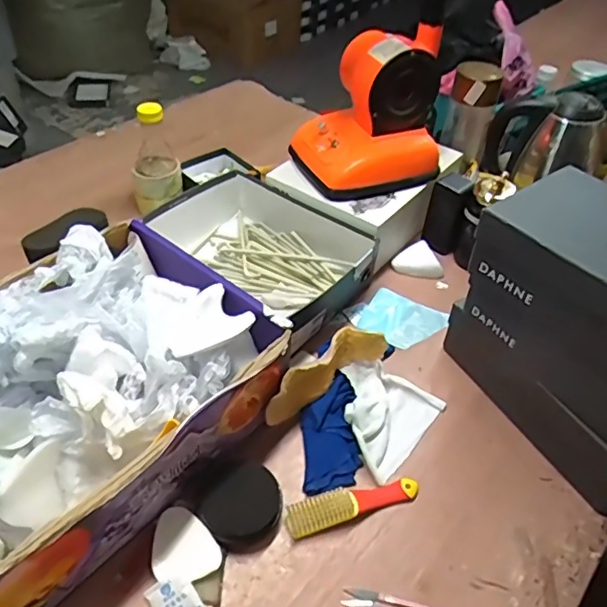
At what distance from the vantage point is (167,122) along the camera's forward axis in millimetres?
1243

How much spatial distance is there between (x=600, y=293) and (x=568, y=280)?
3.3 cm

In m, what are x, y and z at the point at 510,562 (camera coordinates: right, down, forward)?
(0.224, 0.281, 0.621)

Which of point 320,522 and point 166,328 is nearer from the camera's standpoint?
point 320,522

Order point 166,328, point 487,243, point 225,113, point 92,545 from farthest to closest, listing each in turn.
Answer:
point 225,113
point 166,328
point 487,243
point 92,545

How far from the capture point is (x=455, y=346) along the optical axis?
80.4cm

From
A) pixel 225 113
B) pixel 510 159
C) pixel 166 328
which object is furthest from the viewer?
pixel 225 113

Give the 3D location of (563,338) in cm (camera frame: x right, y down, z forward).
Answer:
(27.6, 3.7, 60.6)

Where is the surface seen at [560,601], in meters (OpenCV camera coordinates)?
(0.267, 0.310, 0.595)

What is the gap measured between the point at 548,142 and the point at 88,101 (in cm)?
218.9

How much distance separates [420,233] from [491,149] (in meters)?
0.213

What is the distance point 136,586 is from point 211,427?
174 mm

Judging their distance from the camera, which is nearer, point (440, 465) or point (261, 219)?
point (440, 465)

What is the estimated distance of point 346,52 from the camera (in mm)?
867

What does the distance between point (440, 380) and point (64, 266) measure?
0.513 metres

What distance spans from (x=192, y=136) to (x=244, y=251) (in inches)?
17.63

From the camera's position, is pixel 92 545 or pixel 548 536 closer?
pixel 92 545

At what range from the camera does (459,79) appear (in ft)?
3.167

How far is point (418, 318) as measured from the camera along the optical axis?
87.0 centimetres

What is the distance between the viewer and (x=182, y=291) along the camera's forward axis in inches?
27.99

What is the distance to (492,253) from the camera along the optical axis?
2.074 ft

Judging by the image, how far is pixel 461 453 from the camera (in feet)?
2.360

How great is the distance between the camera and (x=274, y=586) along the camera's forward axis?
595 millimetres
